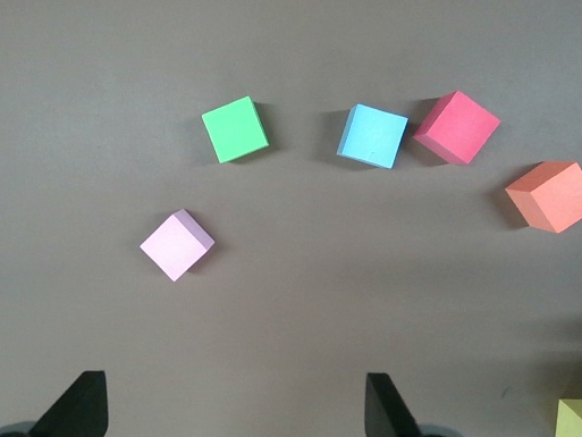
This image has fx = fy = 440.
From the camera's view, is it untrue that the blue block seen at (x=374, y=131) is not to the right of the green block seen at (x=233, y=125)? yes
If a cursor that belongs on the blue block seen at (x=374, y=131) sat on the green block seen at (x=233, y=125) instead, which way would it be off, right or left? left
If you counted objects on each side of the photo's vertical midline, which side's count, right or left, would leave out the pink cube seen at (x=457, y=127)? left
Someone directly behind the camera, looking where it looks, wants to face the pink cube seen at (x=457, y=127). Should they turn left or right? right
